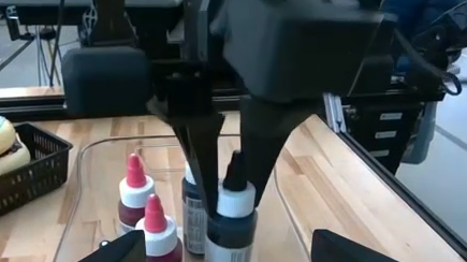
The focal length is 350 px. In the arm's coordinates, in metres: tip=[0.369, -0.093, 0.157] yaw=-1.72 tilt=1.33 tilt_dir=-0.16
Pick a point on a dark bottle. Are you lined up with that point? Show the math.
Dark bottle: at (229, 255)
Going straight down, the gripper lands: below the picture
Error right in the picture ≈ 0.010 m
Error up in the picture ≈ 0.085 m
Picture right, in the arm's axes = (cos(yaw), sin(yaw)) = (cos(-1.72), sin(-1.72)) = (-0.149, -0.989)
Picture up, in the arm's axes = (-sin(yaw), cos(yaw)) = (0.989, -0.149)
Move = error right * picture right + error up * picture up = 0.010 * (-0.149, -0.989) + 0.085 * (0.989, -0.149) = (0.083, -0.023) m
New position = tip + move = (0.369, -0.093) + (0.083, -0.023) = (0.452, -0.116) m
Length of the move = sqrt(0.083^2 + (-0.023)^2) = 0.086 m
Lined up (within 0.02 m)? 0.086 >= 0.02, so no
